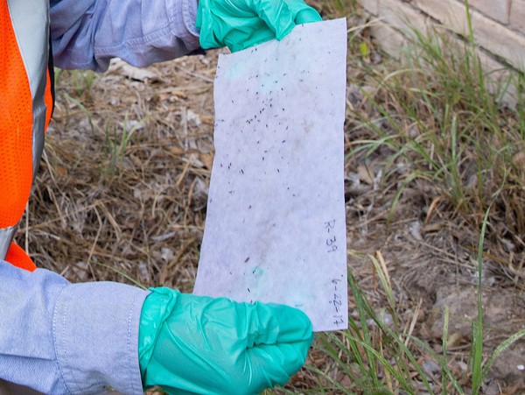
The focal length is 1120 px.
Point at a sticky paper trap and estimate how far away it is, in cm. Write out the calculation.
Pixel: (281, 176)
Endpoints: (276, 302), (297, 26)
Size in pixels = √((297 − 276)² + (302 − 26)²) = 277 px
Real size ≈ 24.0 cm
Depth = focal length × real size / size in pixels = 1120 × 24.0 / 277 = 97.0 cm
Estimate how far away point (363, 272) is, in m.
1.251
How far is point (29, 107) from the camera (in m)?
0.994
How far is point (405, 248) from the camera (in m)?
1.269
